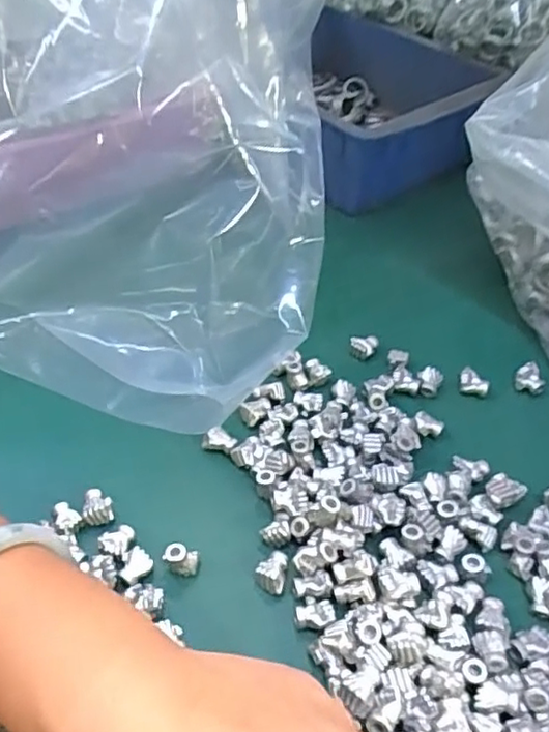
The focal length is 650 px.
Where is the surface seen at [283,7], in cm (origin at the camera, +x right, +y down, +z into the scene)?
(0.5, -22.4, 43.1)

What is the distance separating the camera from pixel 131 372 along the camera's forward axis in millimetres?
387

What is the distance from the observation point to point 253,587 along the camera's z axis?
300 mm

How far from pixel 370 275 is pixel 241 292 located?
0.338 ft

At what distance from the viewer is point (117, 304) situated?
1.391ft

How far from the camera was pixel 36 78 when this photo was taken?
0.413m

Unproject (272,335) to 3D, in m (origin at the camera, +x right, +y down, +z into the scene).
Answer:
(-0.001, -0.018, 0.415)

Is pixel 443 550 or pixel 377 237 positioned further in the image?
pixel 377 237

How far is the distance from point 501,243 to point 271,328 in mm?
168

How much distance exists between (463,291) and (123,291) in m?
0.235

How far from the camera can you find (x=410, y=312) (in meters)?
0.457

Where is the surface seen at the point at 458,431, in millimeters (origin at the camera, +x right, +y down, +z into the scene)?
(108, 39, 390)

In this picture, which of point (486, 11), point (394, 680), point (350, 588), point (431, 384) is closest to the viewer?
point (394, 680)

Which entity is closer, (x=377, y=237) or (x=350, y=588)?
(x=350, y=588)

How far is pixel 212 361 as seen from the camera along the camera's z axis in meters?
0.397

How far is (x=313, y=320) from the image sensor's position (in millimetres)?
431

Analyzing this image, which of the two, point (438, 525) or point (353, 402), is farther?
point (353, 402)

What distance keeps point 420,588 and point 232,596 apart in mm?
86

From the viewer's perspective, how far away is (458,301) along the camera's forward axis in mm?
466

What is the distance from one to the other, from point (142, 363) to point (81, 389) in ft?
0.129

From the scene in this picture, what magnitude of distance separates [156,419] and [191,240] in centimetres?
12.3

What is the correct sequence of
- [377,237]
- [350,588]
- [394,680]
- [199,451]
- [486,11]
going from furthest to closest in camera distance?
[486,11] → [377,237] → [199,451] → [350,588] → [394,680]

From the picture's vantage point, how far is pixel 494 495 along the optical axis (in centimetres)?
32.9
